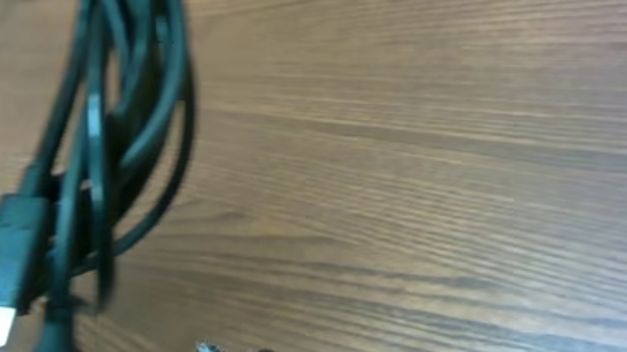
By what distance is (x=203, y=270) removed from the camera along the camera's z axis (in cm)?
40.1

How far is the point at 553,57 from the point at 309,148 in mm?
181

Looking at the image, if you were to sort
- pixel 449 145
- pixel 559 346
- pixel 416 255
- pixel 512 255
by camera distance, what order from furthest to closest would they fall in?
1. pixel 449 145
2. pixel 416 255
3. pixel 512 255
4. pixel 559 346

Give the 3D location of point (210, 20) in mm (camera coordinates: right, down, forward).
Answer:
(-114, -172, 573)

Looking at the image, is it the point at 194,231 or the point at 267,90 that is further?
the point at 267,90

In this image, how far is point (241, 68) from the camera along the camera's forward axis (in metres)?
0.509

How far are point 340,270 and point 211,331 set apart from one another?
0.103 meters

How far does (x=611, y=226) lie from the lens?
1.017ft

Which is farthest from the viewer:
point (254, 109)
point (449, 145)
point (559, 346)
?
point (254, 109)

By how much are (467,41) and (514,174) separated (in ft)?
0.404

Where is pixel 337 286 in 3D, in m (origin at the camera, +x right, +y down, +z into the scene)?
(0.015, 0.073, 0.353)

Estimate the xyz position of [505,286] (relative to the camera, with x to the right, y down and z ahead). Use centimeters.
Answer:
(10.8, 6.3, 31.4)

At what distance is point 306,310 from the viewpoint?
35.2 centimetres

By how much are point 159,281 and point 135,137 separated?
0.317 metres

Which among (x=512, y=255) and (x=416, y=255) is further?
(x=416, y=255)

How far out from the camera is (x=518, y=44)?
1.301ft

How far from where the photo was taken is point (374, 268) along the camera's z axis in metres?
0.350

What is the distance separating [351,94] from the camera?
0.435m

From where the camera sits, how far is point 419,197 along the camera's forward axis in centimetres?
36.5

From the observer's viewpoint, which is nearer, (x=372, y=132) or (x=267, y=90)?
(x=372, y=132)

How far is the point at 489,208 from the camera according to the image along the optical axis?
0.342 m

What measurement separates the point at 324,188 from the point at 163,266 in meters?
0.147

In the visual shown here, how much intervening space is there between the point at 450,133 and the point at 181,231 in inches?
8.83
